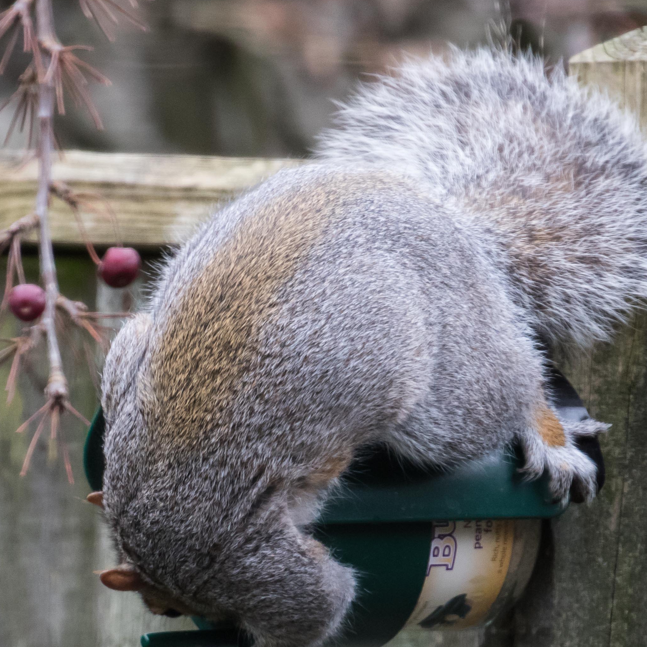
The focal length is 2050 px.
Tell me the distance from the viewpoint to the green plastic feeder at (414, 544). A rough figure will do.
Answer:
about 0.74 m
How much does the green plastic feeder at (414, 544) measure along its longest side? A rough figure will do.
Answer:
about 0.18 m
Compute the depth of the grey squirrel at (376, 330) in camera coordinates. A rough figure will do.
Answer:
about 0.75 m
